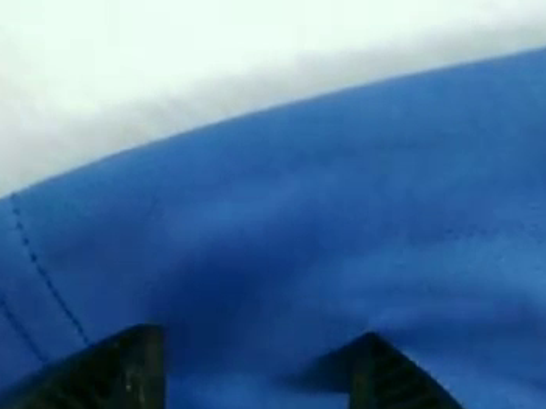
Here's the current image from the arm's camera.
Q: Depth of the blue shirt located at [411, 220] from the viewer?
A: From where the picture was taken, the blue shirt located at [411, 220] is about 12.6 centimeters away.
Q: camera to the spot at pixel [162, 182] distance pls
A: The camera sees the spot at pixel [162, 182] at a depth of 11.4 centimeters.
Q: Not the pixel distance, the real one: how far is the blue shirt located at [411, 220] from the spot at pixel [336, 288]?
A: The distance of the blue shirt located at [411, 220] from the spot at pixel [336, 288] is about 1.8 centimeters.
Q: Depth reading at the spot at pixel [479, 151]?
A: The range from the camera to the spot at pixel [479, 151] is 12.3 centimeters.
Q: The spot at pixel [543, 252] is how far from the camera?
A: In camera coordinates, the spot at pixel [543, 252] has a depth of 13.1 centimeters.
